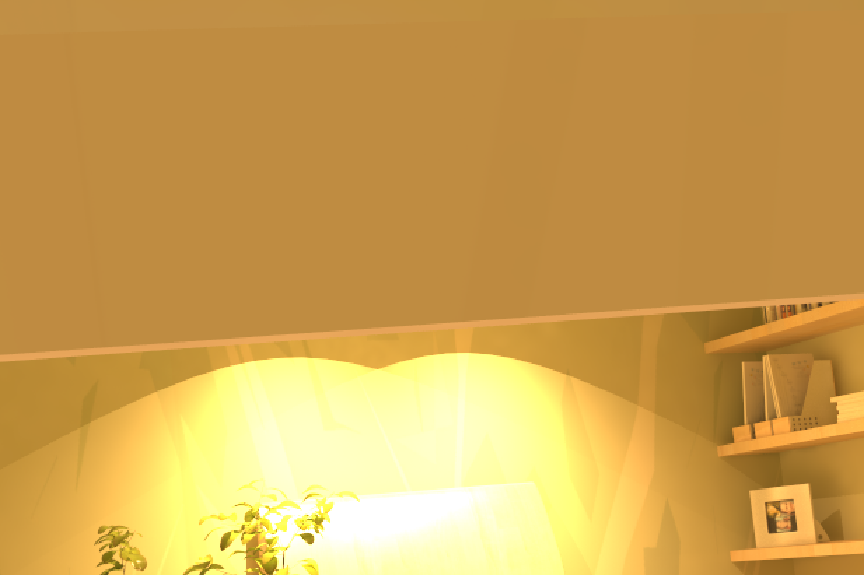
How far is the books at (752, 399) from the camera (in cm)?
469.0
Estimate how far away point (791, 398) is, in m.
4.508
